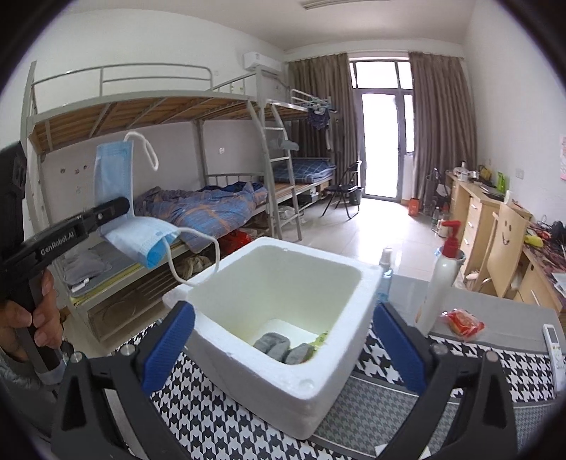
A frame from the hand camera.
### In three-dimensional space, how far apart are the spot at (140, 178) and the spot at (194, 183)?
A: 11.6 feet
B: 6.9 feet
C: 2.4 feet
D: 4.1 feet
C

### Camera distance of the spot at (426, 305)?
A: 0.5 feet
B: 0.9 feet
B

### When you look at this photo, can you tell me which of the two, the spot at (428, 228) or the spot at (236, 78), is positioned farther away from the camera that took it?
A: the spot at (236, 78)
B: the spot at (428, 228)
B

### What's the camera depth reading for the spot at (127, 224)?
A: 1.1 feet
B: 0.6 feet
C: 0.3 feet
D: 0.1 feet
B

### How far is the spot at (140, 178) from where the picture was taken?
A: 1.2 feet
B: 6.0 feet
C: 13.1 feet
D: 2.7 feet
B

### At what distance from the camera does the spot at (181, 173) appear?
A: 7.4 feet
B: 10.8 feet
A

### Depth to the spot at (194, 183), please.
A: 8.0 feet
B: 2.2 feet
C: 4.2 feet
A

